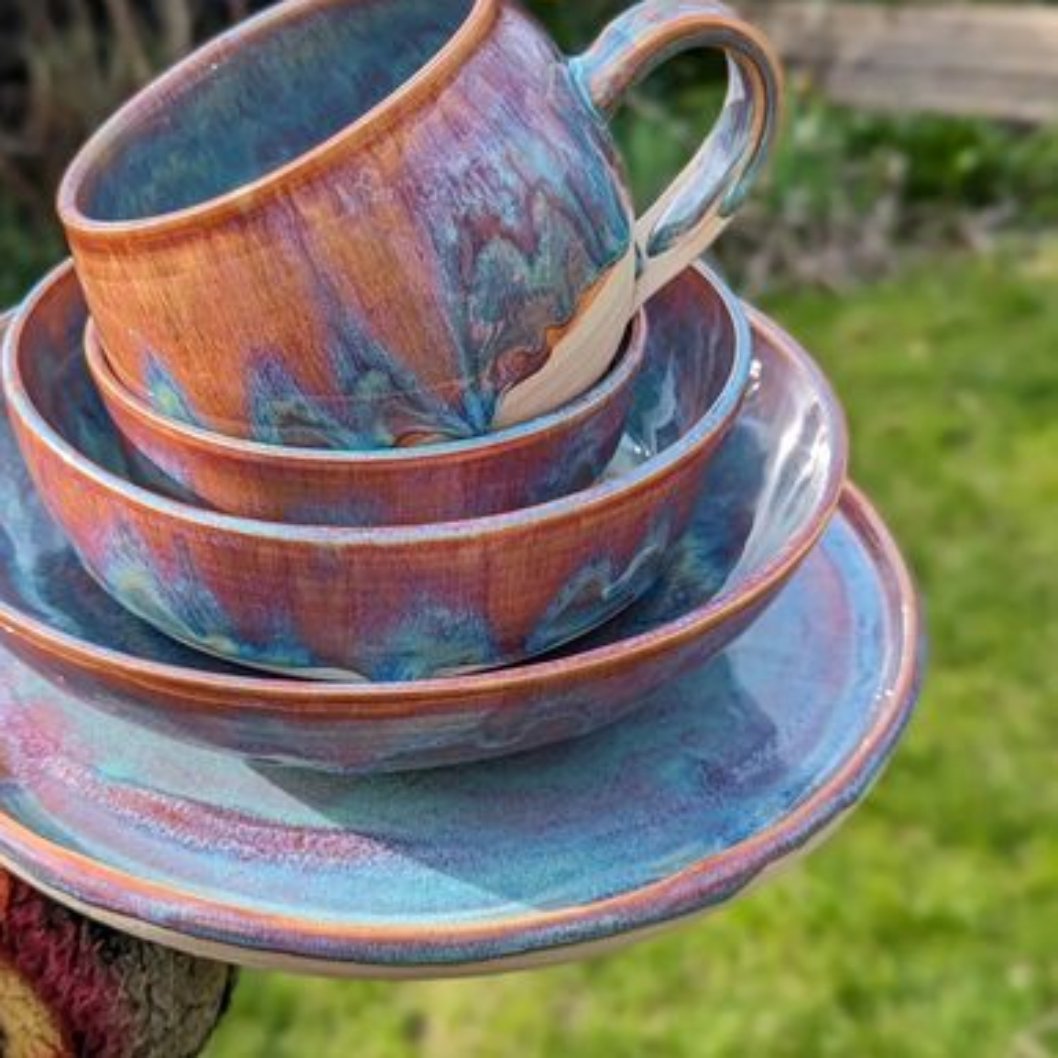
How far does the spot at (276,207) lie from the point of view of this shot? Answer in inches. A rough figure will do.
20 inches
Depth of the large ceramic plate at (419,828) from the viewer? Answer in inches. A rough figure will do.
20 inches
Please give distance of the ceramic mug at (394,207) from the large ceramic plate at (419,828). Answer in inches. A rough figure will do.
5 inches
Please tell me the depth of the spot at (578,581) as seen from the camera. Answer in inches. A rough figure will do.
20 inches
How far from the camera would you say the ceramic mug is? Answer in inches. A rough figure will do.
20 inches
